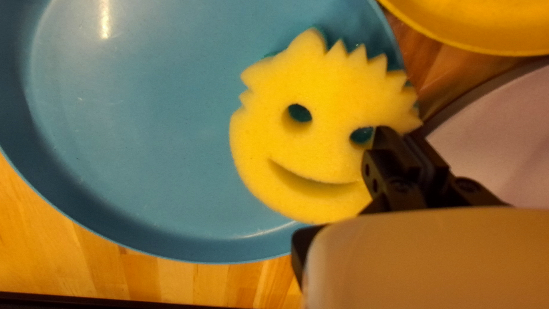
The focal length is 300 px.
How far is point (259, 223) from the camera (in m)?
0.263
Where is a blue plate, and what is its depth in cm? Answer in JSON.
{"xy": [143, 143], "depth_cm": 21.5}
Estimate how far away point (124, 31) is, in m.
0.168
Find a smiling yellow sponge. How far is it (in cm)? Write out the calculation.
Pixel: (309, 154)
Endpoints: (263, 203), (365, 47)
Apparent size = sqrt((365 - 263)^2 + (203 - 47)^2) = 186 px
Real size: about 10.0 cm
Distance from the camera = focal length * real size / apparent size = 300 * 10.0 / 186 = 16.1 cm
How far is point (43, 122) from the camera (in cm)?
20.2
